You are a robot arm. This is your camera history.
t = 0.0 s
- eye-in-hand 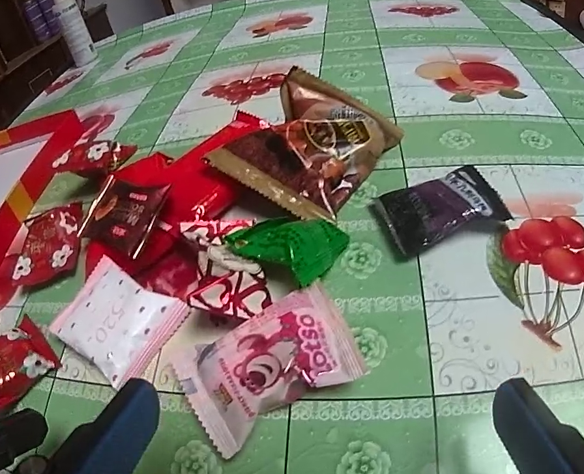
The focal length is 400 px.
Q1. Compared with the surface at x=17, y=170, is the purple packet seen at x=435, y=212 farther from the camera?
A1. no

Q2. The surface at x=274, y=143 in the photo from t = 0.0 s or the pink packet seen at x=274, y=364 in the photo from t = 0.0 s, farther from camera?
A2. the surface at x=274, y=143 in the photo from t = 0.0 s

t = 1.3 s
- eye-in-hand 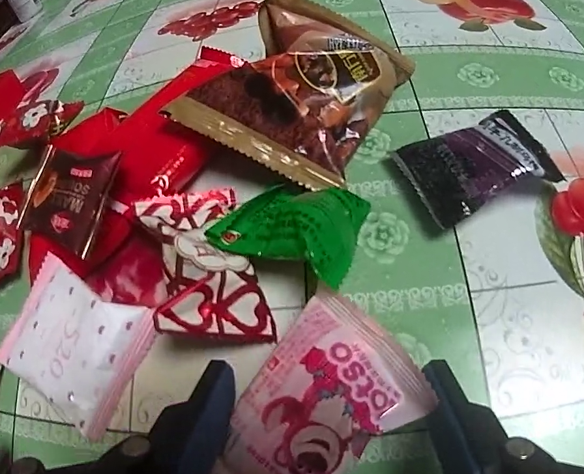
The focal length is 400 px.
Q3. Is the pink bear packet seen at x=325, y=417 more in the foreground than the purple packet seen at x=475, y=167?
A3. yes

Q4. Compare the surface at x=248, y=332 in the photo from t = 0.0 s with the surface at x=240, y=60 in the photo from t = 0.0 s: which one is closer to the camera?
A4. the surface at x=248, y=332 in the photo from t = 0.0 s

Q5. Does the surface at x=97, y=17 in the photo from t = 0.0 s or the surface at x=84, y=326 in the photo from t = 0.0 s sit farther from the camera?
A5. the surface at x=97, y=17 in the photo from t = 0.0 s

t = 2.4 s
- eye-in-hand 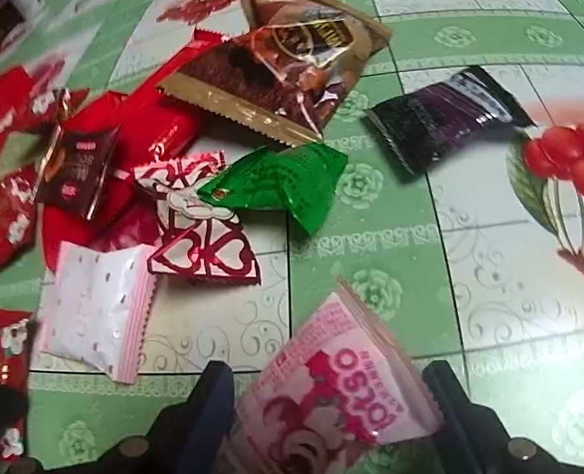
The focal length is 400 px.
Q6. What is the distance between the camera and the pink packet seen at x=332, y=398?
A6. 0.099 m

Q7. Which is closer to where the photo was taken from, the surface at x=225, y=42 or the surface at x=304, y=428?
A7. the surface at x=304, y=428

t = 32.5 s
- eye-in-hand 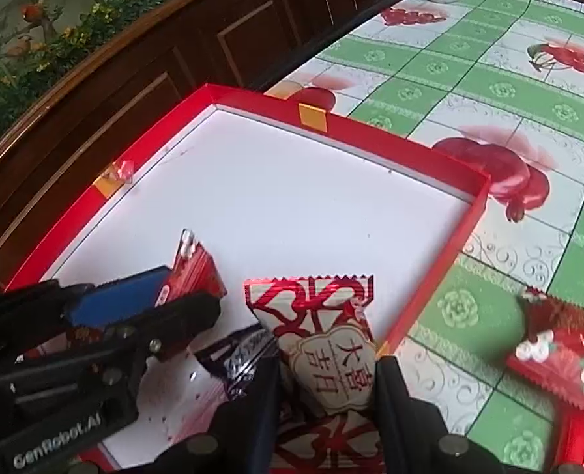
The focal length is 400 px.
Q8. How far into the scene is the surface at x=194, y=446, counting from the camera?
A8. 0.076 m

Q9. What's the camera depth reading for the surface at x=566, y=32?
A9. 0.330 m

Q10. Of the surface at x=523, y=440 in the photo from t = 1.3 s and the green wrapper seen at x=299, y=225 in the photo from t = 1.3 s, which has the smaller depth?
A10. the surface at x=523, y=440 in the photo from t = 1.3 s

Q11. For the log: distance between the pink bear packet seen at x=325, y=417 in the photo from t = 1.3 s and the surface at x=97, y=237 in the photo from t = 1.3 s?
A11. 0.118 m

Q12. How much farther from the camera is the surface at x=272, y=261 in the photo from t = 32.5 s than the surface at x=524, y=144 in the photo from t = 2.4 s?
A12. 0.089 m

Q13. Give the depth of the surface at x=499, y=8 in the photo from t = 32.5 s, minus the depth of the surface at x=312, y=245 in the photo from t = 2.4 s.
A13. 0.238 m

